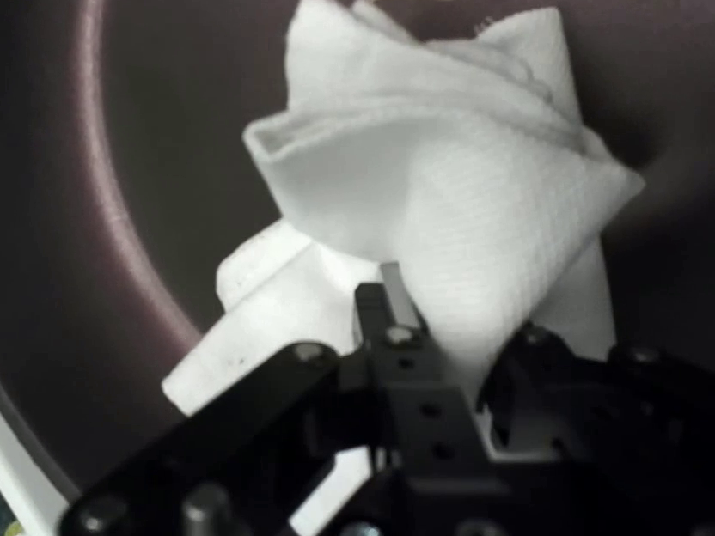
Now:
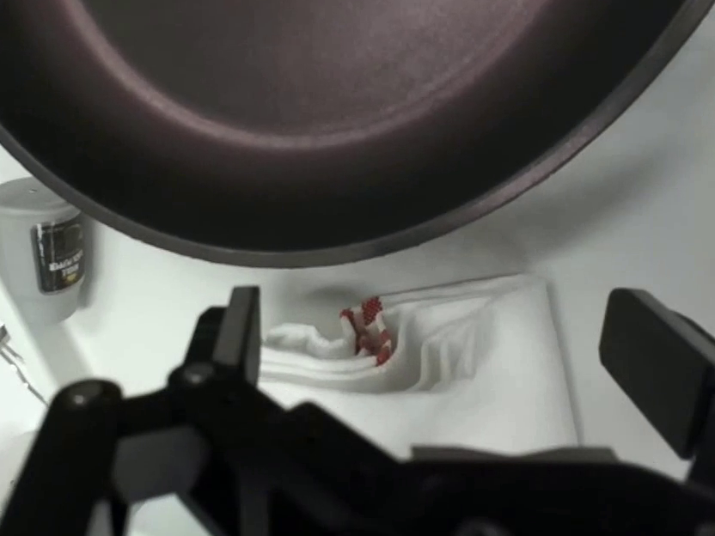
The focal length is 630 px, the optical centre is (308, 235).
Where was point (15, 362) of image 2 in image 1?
out of view
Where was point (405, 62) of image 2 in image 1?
hidden
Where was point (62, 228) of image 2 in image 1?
out of view
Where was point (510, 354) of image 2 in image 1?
out of view
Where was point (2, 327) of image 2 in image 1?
out of view
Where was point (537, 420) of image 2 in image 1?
out of view
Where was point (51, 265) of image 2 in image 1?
out of view
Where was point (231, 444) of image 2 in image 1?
on the gripper
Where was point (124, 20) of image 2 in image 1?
hidden
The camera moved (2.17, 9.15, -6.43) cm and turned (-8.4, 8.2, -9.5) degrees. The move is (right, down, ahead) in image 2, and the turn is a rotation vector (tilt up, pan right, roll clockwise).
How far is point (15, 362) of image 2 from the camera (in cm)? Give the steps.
In image 1: out of view, so can't triangulate
Estimated depth ≈ 38.8 cm
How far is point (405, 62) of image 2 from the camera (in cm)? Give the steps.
In image 1: hidden, so can't triangulate
Estimated depth ≈ 24.6 cm
